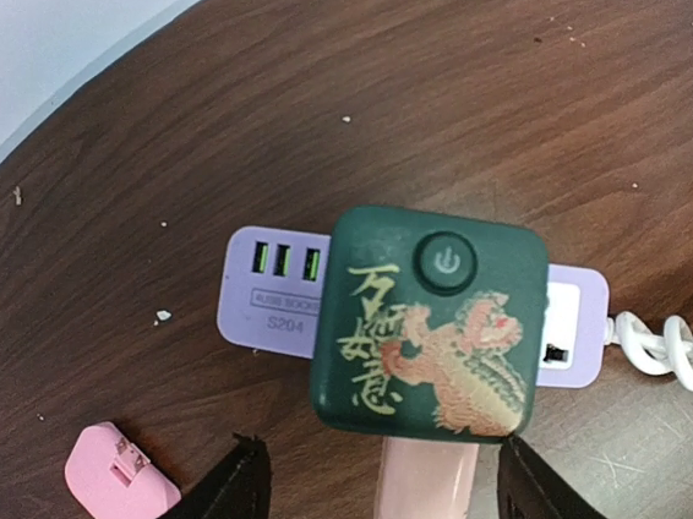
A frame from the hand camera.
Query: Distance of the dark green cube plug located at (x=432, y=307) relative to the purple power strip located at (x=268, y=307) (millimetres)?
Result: 85
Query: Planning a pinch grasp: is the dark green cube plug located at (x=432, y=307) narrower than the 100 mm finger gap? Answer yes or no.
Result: Yes.
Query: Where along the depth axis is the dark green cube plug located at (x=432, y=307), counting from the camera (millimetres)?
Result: 93
